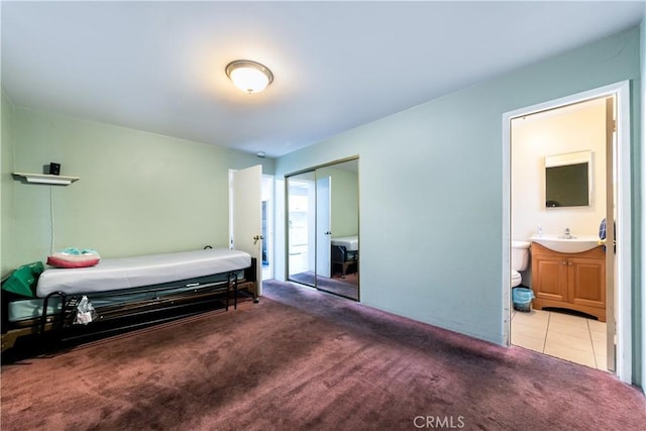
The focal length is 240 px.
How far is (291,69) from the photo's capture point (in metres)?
2.13

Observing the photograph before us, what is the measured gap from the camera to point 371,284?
11.1 feet

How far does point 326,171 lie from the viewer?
477cm

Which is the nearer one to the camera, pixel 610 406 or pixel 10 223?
pixel 610 406

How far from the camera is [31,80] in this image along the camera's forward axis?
2.27 m

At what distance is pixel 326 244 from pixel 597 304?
376 cm

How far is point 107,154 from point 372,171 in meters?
3.68

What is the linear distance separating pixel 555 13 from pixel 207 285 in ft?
13.6

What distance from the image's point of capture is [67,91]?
2.48m

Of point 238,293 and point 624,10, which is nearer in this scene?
point 624,10

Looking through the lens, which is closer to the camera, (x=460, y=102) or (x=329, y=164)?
(x=460, y=102)

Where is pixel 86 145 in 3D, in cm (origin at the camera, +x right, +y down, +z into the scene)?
(-313, -92, 323)

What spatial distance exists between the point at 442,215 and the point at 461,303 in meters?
0.93

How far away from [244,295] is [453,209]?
3279mm

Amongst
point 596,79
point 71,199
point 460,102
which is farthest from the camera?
point 71,199

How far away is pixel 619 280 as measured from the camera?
1.81 metres

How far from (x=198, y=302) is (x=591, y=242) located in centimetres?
478

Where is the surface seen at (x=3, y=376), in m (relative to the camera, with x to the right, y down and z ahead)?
(-2.49, 1.26, 1.90)

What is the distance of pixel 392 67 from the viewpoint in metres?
2.12

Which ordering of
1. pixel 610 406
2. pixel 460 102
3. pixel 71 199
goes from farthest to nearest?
pixel 71 199 → pixel 460 102 → pixel 610 406

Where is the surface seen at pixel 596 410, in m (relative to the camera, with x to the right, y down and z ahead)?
(1.72, 1.22, 1.53)

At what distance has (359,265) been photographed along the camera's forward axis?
350cm

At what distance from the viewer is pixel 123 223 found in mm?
3498
